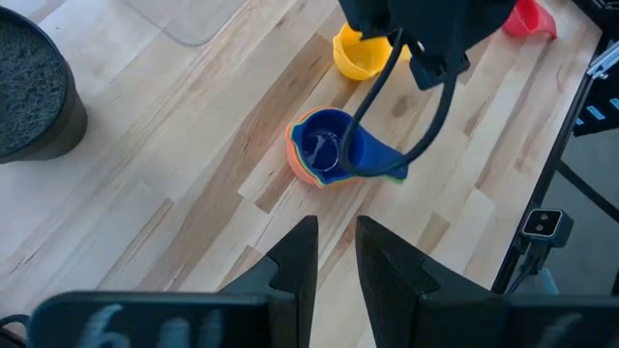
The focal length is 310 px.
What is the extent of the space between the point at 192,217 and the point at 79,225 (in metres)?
0.107

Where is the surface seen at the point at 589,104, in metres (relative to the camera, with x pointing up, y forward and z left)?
(0.163, 0.705, -0.632)

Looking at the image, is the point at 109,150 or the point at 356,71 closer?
the point at 109,150

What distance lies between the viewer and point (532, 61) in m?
0.519

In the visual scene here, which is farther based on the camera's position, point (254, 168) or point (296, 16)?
point (296, 16)

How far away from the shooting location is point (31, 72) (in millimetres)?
243

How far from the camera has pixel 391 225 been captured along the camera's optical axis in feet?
1.330

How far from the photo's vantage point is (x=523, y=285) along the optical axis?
43.4 cm

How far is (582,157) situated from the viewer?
173.3cm

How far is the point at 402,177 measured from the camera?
0.365 meters

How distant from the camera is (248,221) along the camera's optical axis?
1.167 ft

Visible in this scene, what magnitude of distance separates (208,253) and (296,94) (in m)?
0.215

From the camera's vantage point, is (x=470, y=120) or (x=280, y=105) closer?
(x=280, y=105)

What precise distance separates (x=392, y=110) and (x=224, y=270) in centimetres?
29.4

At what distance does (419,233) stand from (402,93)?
19.4cm

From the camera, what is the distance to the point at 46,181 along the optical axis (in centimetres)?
30.6

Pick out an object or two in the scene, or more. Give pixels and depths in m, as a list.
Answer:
- dark round plant pot (29, 92): 0.241 m

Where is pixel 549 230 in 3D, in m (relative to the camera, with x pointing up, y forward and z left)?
(-0.073, 0.420, -0.323)
